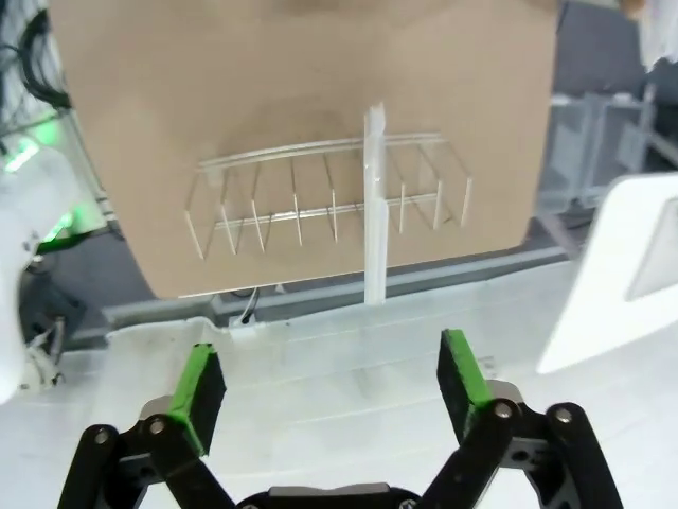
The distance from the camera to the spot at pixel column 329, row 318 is 1.82 m.
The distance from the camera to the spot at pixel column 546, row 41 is 0.38 m.
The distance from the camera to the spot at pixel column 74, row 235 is 0.61 m.
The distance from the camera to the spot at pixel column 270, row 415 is 1.45 m.
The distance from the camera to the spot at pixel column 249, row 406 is 1.49 m.
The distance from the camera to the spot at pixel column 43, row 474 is 1.23 m.
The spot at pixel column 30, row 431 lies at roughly 1.40 m from the camera.
